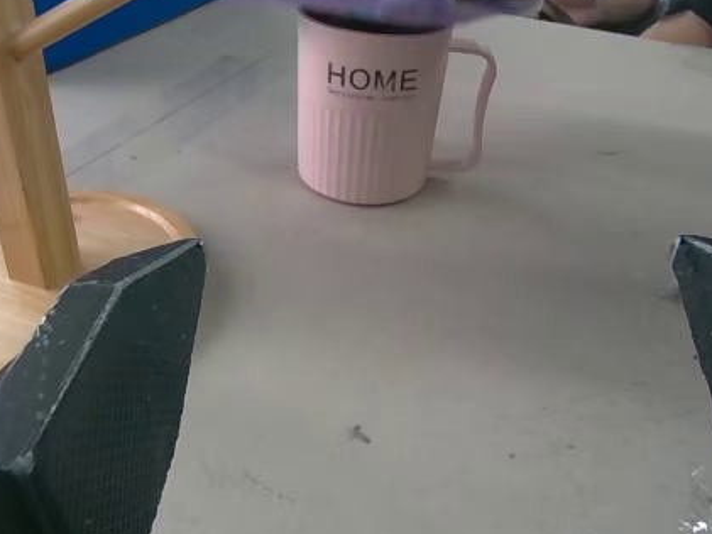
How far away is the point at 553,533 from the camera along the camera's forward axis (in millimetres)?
196

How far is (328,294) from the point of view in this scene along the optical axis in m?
0.279

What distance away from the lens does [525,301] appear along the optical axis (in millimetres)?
283

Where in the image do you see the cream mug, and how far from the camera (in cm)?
(366, 117), 30.2 cm

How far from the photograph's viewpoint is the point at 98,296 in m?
0.072

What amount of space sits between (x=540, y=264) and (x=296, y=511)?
16.5 centimetres

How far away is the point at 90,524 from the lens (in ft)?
0.217

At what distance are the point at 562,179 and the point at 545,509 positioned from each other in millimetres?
217

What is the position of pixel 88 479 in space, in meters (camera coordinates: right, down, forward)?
(-0.025, 0.020, 0.066)

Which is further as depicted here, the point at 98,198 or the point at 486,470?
the point at 98,198

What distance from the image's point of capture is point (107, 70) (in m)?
0.454

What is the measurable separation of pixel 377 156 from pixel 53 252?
14.7 cm

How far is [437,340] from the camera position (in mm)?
261

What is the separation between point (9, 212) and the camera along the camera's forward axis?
0.239 meters

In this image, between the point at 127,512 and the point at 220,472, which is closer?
the point at 127,512

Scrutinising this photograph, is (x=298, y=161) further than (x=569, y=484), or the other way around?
(x=298, y=161)

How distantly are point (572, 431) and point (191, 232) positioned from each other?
171 mm

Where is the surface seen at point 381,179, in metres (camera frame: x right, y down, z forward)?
(0.013, -0.043, 0.326)
